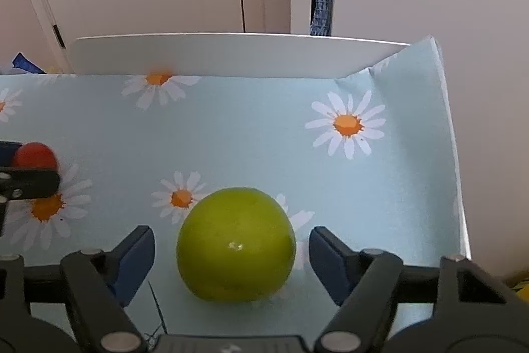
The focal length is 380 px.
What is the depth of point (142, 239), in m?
0.12
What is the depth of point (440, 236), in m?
0.15
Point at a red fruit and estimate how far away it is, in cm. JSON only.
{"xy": [33, 154], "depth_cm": 21.0}
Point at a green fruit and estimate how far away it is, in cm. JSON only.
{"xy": [237, 245], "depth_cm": 13.1}
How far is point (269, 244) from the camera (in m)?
0.13
